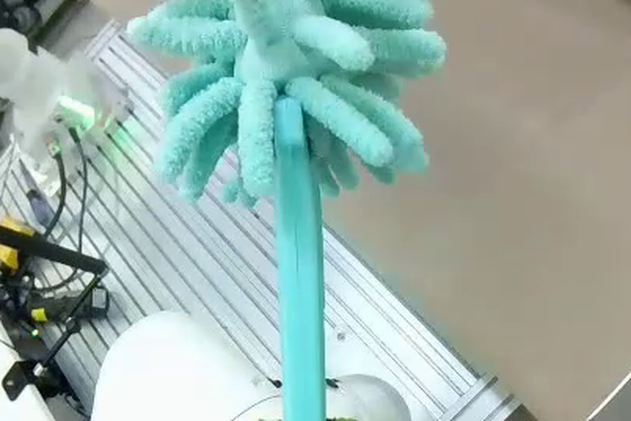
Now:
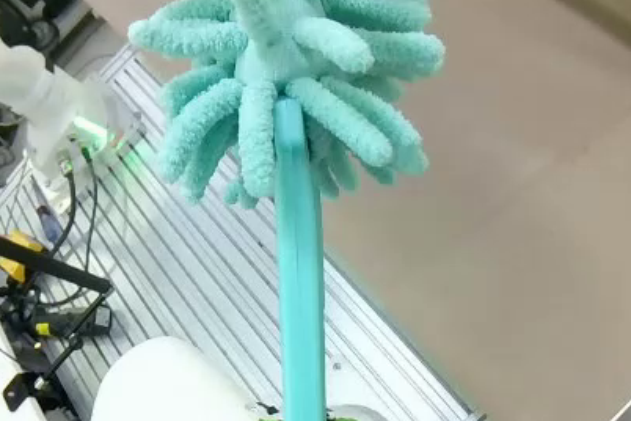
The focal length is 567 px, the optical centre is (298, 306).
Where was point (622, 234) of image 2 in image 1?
[627, 191]
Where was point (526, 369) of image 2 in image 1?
[536, 332]
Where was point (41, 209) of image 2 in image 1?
[31, 193]
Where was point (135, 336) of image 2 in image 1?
[133, 315]
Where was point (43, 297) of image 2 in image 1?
[37, 282]
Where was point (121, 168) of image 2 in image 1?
[110, 146]
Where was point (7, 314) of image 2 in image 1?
[2, 303]
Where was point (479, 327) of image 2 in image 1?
[486, 290]
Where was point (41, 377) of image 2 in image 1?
[40, 364]
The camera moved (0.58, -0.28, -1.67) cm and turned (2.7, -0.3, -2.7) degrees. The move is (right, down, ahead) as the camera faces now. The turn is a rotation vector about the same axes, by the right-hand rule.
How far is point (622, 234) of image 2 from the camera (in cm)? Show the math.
Same point in image 1: (627, 191)
Lens distortion: too large to triangulate
Depth by eye: about 53.3 cm
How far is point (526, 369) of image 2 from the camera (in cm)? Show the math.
Same point in image 1: (536, 332)
Lens distortion: too large to triangulate
Depth by eye: about 54.7 cm
